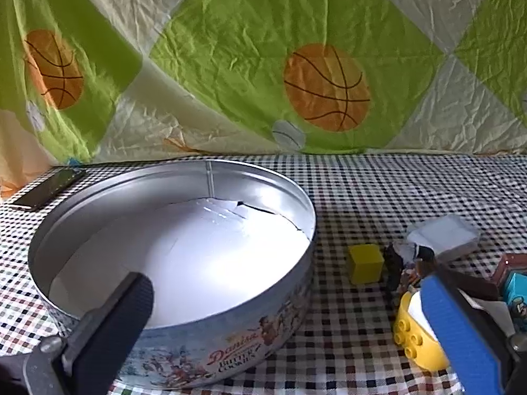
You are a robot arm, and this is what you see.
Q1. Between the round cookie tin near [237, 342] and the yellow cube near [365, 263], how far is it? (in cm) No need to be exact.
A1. Approximately 14 cm.

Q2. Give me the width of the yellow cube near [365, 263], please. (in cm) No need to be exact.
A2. roughly 3 cm

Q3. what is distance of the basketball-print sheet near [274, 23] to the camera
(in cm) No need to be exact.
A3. It's about 48 cm away.

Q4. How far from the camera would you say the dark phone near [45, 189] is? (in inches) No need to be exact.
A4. I'd say 18 in.

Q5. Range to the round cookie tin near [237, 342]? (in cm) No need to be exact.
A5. About 18 cm from the camera.

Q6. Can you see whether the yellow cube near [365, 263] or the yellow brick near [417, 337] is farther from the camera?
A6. Farther: the yellow cube

